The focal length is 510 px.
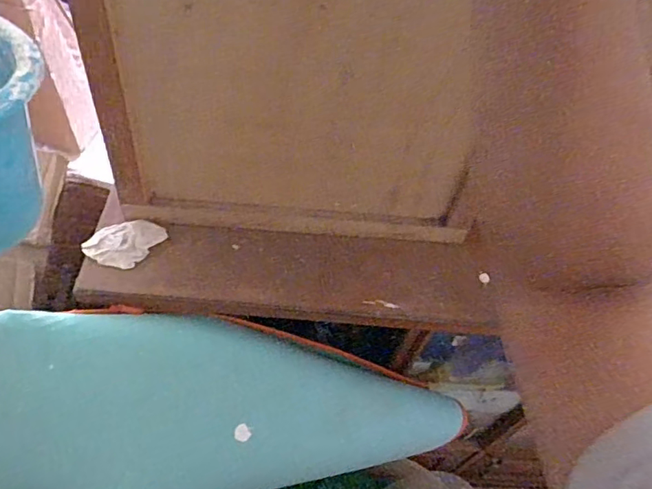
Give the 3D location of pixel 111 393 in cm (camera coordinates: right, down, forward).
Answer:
(-24.0, 16.6, 56.9)

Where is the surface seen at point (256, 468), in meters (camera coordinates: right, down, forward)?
(-0.091, 0.291, 0.662)

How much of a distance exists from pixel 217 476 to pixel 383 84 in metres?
0.511

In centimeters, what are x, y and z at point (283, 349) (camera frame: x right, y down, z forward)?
(-5.9, 14.6, 70.8)

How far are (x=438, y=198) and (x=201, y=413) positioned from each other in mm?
390

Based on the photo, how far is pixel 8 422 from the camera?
1.786ft

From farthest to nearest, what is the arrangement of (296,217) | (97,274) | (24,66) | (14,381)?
(296,217) > (97,274) > (14,381) > (24,66)

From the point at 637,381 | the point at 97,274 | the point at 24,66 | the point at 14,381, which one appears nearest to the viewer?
the point at 24,66

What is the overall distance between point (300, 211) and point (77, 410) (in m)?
0.349

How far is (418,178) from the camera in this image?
62.7 cm

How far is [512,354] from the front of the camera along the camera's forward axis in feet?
2.099

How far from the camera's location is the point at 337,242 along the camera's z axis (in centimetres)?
67.7

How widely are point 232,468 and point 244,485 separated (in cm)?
2.8

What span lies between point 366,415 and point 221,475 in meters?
0.249

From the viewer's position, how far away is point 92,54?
46.9 cm

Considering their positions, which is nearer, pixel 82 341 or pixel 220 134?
pixel 82 341

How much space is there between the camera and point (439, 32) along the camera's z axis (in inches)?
19.18

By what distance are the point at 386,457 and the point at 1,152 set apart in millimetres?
698

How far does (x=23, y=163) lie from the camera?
32.3 centimetres

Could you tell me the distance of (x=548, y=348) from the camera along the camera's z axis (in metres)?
0.566

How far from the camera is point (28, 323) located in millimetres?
552

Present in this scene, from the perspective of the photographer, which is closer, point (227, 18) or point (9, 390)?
point (227, 18)

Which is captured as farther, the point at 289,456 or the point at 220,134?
the point at 289,456
